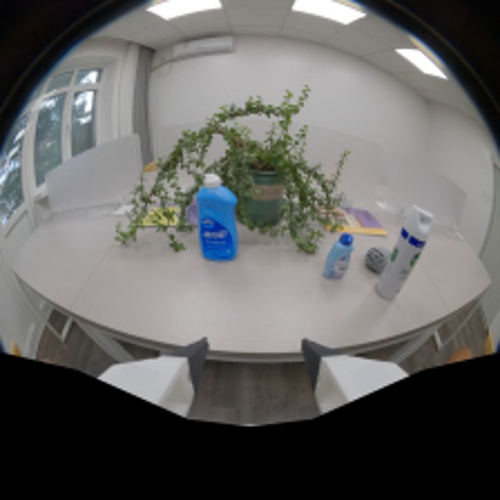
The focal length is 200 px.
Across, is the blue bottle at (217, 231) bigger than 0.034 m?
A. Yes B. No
A. Yes
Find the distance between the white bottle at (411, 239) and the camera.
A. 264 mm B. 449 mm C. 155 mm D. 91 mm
A. 264 mm
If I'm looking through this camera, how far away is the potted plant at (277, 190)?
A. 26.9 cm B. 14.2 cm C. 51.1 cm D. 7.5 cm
C. 51.1 cm
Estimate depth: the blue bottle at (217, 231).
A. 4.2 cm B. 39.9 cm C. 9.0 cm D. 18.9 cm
B. 39.9 cm
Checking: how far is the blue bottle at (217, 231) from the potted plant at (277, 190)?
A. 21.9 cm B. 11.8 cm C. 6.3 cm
A. 21.9 cm
